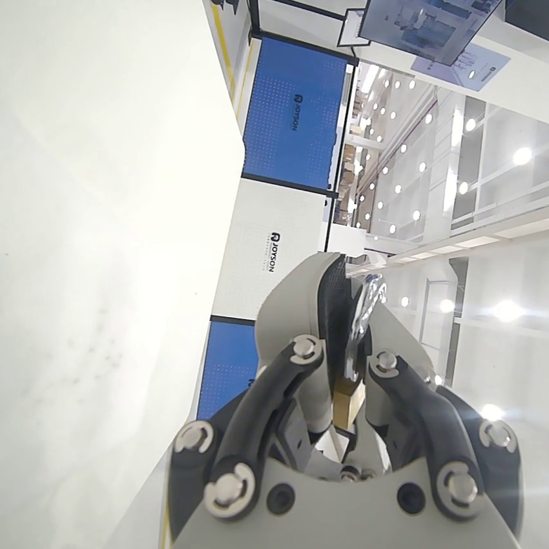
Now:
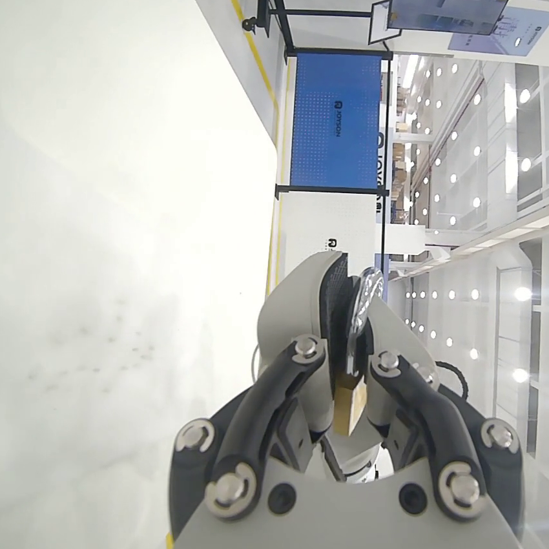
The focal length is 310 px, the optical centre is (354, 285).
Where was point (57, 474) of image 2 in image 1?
[37, 489]
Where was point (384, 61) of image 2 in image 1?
[349, 66]
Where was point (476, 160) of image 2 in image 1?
[421, 176]
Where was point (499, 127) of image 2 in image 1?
[445, 149]
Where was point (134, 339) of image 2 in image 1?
[110, 350]
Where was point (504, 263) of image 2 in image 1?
[434, 276]
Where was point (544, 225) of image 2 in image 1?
[472, 245]
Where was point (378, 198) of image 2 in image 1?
[326, 199]
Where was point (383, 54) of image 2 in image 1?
[350, 59]
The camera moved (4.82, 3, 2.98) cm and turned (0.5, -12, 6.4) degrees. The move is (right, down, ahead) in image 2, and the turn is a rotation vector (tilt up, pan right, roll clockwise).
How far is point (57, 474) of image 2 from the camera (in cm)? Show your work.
Match in image 1: (37, 489)
Lens distortion: too large to triangulate
Depth by eye: about 19.0 cm
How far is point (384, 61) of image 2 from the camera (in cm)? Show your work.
Match in image 1: (349, 66)
Lens distortion: too large to triangulate
Depth by eye: about 311.9 cm
